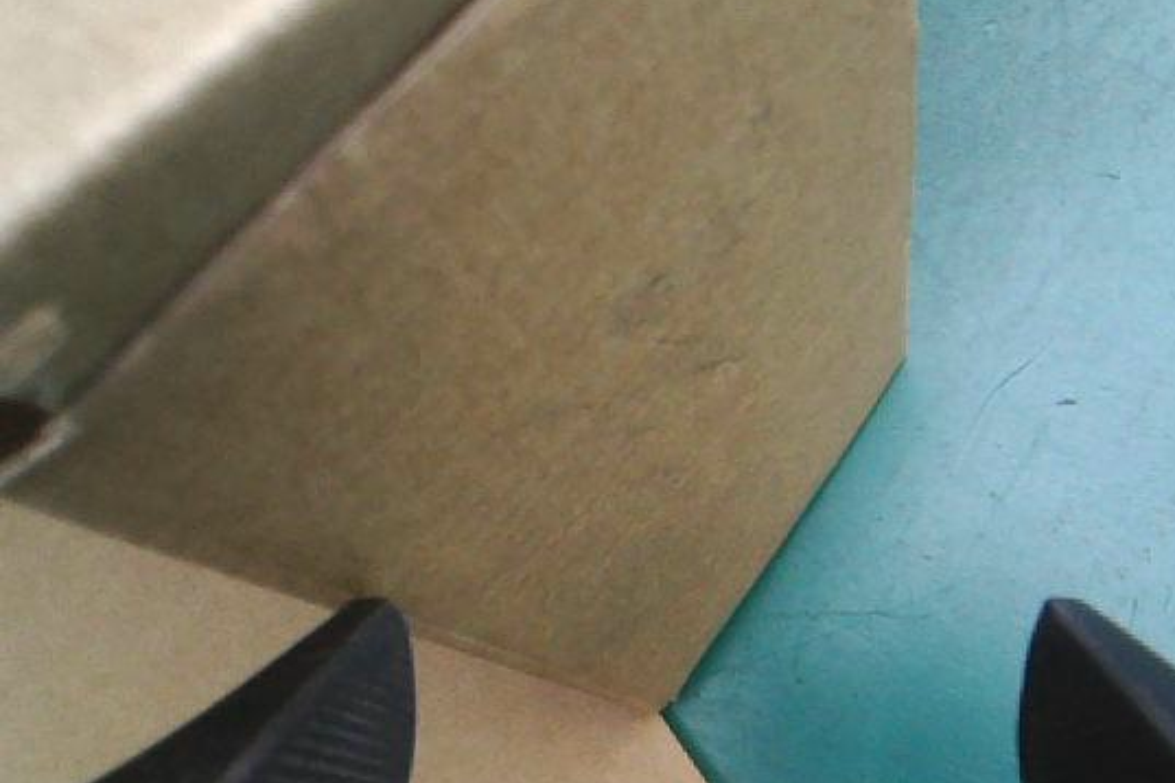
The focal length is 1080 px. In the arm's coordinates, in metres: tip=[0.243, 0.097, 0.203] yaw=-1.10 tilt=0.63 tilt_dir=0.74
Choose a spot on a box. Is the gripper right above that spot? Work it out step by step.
Box: pixel (513, 348)
Where the gripper would land: (806, 667)
Error right in the picture ~ -0.017 m
Error up in the picture ~ 0.032 m
Picture right, in the arm's axes = (cos(yaw), sin(yaw)) = (cos(-1.10), sin(-1.10)) = (0.454, -0.891)
Picture up, in the arm's axes = (-sin(yaw), cos(yaw)) = (0.891, 0.454)
Move = error right * picture right + error up * picture up = -0.017 * (0.454, -0.891) + 0.032 * (0.891, 0.454) = (0.021, 0.030) m
Target = tip + move = (0.243, 0.097) + (0.021, 0.030) = (0.264, 0.127) m
Distance to move = sqrt(0.021**2 + 0.030**2) = 0.037 m
Lined up (within 0.02 m)? 0.037 >= 0.02, so no
